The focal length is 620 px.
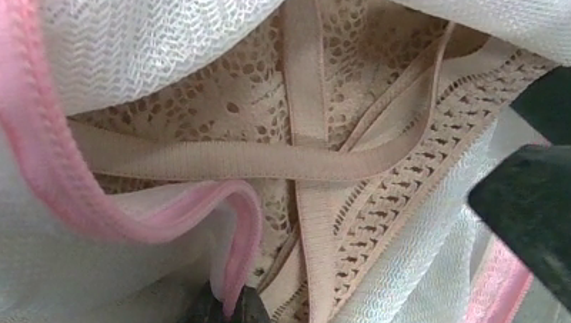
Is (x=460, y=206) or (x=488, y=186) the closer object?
(x=488, y=186)

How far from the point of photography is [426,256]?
0.508 feet

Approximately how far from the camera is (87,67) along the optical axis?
8.8 cm

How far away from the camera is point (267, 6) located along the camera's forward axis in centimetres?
9.9

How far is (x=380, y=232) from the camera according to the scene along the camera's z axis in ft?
0.495

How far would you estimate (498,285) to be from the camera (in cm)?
18.2

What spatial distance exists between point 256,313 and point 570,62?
85mm

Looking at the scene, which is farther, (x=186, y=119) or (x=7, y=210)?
(x=186, y=119)

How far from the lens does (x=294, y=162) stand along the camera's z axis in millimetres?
135

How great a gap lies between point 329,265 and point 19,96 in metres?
0.090

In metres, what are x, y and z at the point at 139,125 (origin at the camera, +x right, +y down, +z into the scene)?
(-0.028, -0.007, 0.120)

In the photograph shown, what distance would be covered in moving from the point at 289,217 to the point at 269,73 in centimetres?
3.4

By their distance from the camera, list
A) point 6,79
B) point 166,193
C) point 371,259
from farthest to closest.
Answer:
point 371,259 > point 166,193 > point 6,79

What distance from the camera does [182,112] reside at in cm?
12.5

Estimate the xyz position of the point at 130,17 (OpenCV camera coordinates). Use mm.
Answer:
(-22, -20, 90)

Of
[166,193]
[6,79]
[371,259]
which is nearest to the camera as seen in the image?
[6,79]

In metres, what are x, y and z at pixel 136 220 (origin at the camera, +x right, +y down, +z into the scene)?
(-0.024, 0.009, 0.096)

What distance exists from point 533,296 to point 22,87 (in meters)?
0.242

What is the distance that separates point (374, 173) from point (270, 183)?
2.5cm

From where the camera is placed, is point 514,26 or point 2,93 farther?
point 514,26

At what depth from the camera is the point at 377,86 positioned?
147 mm

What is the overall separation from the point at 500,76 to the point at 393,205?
38 mm

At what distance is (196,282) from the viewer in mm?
130
